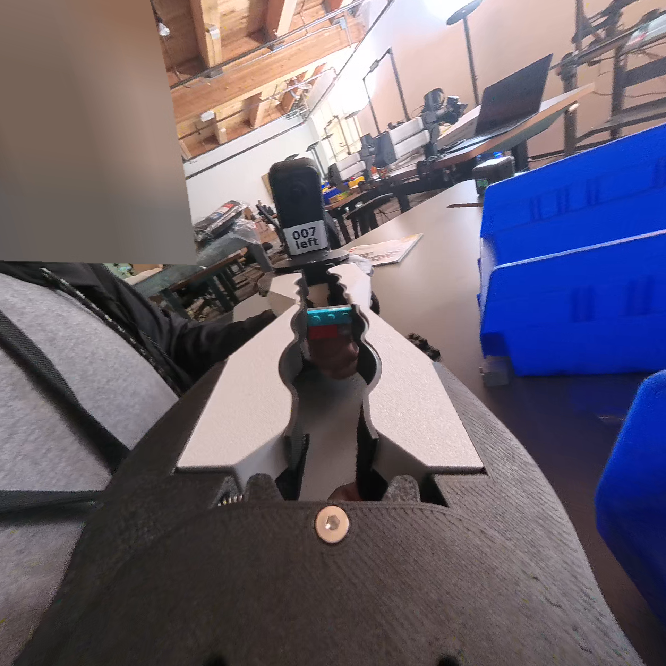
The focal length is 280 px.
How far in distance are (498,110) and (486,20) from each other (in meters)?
3.380

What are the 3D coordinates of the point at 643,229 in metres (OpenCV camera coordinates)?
(0.307, -0.102, 0.276)

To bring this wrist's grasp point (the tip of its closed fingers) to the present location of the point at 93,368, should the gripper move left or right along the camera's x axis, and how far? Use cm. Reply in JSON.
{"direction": "left", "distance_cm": 16.7}

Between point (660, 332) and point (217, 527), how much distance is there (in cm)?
23.5

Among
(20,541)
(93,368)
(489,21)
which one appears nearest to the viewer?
(20,541)

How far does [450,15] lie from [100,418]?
503.3 cm

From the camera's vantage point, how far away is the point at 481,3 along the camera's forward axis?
3.210 metres

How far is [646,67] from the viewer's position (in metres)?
2.171

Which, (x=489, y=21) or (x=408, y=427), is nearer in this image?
(x=408, y=427)

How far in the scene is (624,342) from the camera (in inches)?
6.66

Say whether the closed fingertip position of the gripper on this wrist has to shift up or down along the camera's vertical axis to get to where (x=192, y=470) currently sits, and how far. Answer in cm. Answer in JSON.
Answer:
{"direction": "down", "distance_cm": 4.5}

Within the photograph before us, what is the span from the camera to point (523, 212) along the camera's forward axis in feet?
1.012

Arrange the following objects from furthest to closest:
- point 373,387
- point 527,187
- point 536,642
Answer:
point 527,187
point 373,387
point 536,642

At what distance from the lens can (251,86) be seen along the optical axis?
4783 millimetres

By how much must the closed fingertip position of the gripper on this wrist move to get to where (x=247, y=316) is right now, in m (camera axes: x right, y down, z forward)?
(-0.193, -0.024, 0.485)

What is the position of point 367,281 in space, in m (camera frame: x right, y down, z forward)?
(0.024, -0.035, 0.194)

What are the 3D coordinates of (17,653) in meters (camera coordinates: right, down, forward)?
(-0.116, 0.117, 0.102)

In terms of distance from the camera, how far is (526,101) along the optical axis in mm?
1198

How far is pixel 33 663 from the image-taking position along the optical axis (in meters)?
0.039

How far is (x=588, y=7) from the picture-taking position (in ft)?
8.186

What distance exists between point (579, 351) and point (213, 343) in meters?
0.364

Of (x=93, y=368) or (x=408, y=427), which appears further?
(x=93, y=368)

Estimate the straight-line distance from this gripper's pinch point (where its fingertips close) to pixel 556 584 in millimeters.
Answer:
126

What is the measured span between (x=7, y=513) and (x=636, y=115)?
12.330ft

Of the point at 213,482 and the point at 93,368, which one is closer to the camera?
the point at 213,482

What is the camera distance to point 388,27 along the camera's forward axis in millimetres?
4236

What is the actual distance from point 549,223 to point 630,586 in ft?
1.027
